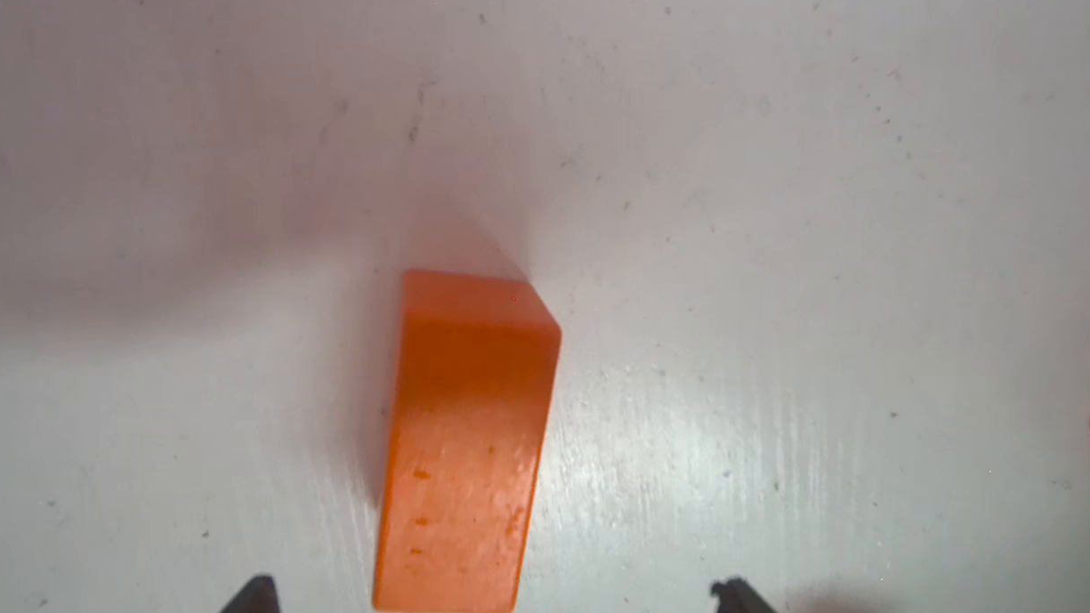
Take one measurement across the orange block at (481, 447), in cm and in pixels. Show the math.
Real size ≈ 2.9 cm
Edge pixels: (391, 439), (540, 453)
Size in pixels = √((540 − 391)² + (453 − 439)²) = 150 px
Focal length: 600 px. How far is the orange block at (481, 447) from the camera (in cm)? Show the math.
Distance from the camera = focal length × real size / size in pixels = 600 × 2.9 / 150 = 11.6 cm
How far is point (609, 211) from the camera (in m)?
0.134
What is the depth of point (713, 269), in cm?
14.1
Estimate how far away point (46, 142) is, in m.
0.117
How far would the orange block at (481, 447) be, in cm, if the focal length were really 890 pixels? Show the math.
Distance from the camera = focal length × real size / size in pixels = 890 × 2.9 / 150 = 17.2 cm
